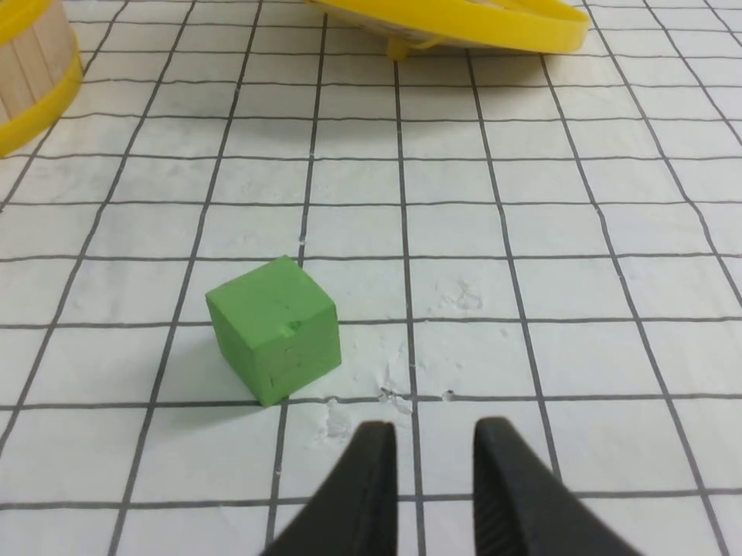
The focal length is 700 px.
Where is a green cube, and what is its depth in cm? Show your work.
Position in the image: (275, 321)
Opposite edges: (246, 274), (309, 382)
Size in the image = sqrt((309 - 246)**2 + (382 - 274)**2) = 125 px
True size ~ 4.7 cm
Depth = focal length * true size / size in the image = 700 * 4.7 / 125 = 26.3 cm
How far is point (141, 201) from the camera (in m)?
0.353
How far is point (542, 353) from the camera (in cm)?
28.2
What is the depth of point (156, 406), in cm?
26.2
